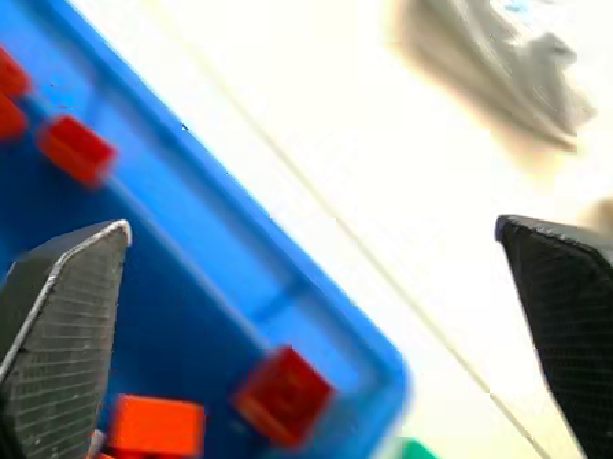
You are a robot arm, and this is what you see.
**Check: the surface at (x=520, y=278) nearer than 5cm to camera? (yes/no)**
No.

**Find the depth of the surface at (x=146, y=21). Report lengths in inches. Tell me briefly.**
The surface at (x=146, y=21) sits 11.8in from the camera.

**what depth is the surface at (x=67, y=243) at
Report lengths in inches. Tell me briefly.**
Relative to the camera, the surface at (x=67, y=243) sits at a depth of 3.1in.

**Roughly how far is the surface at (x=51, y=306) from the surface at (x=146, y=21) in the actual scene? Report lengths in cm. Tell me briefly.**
A string stretched from the surface at (x=51, y=306) to the surface at (x=146, y=21) would measure 27.4cm.

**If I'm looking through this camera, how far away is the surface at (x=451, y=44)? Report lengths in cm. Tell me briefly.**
The surface at (x=451, y=44) lies at roughly 40.5cm from the camera.

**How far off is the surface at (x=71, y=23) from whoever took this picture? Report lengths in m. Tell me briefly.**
The z-distance from the camera to the surface at (x=71, y=23) is 0.198m.

